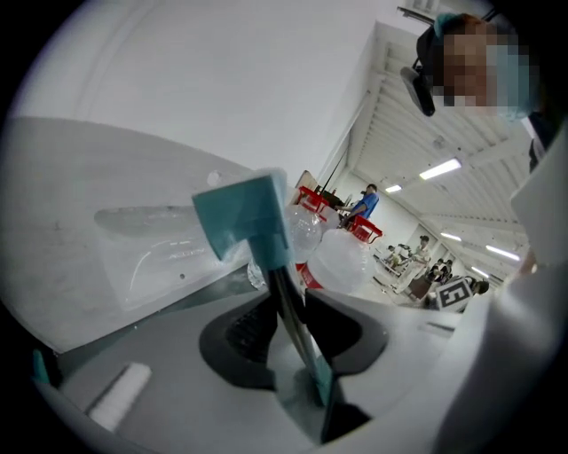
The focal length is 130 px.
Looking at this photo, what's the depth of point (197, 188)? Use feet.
about 0.8ft
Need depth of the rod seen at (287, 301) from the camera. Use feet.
about 0.3ft
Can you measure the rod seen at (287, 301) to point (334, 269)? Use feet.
about 1.5ft
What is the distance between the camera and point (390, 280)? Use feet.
about 10.2ft
